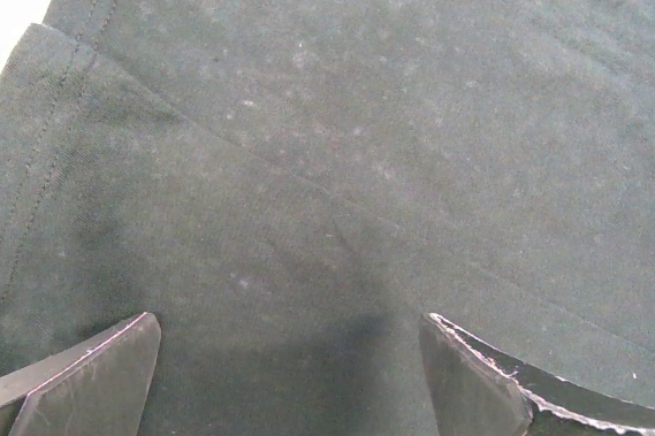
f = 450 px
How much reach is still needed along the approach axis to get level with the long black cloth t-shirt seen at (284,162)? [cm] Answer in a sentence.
Along the tool axis, the long black cloth t-shirt seen at (284,162) sits beyond the tool tip by 5.5 centimeters.
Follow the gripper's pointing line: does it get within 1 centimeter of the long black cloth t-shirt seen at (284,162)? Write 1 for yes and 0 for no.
0
